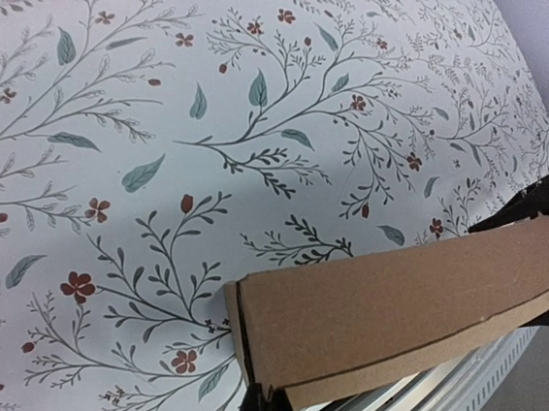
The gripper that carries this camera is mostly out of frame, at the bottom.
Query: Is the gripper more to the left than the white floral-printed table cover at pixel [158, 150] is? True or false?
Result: false
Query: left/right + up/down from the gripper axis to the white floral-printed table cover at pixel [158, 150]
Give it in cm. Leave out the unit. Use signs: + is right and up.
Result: -6.6, 4.9
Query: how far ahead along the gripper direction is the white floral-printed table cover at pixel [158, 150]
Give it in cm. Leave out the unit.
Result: 13.3
